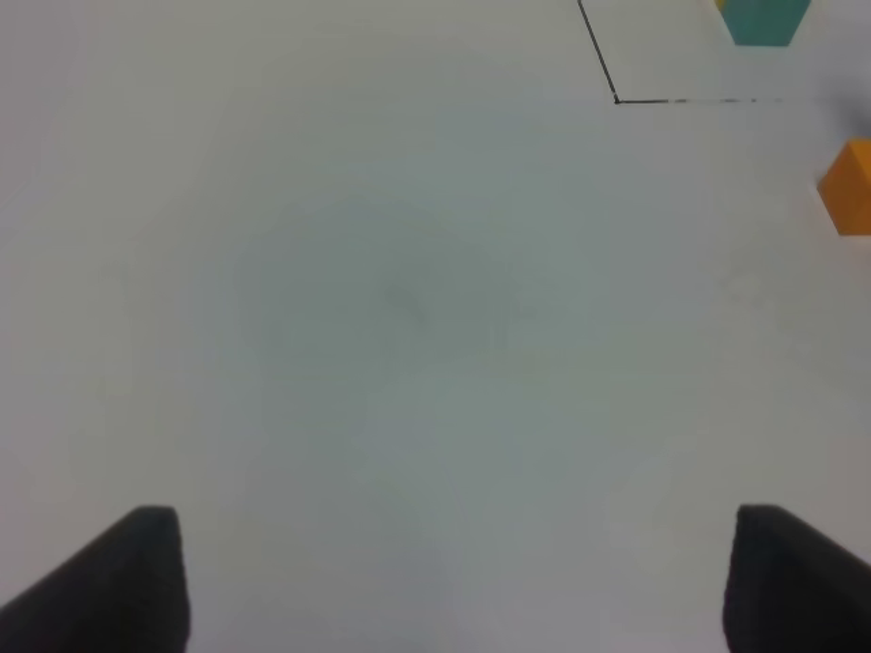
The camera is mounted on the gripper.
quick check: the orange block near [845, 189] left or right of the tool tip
right
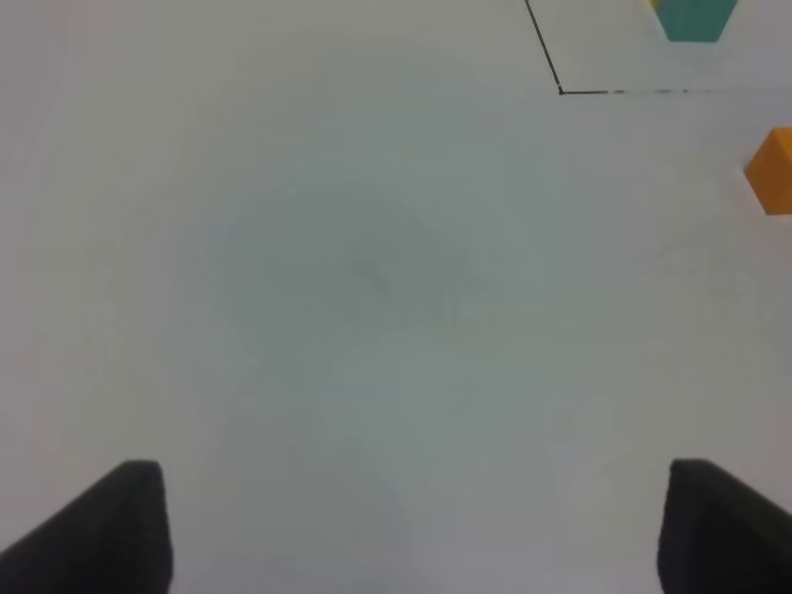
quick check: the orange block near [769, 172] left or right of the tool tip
right
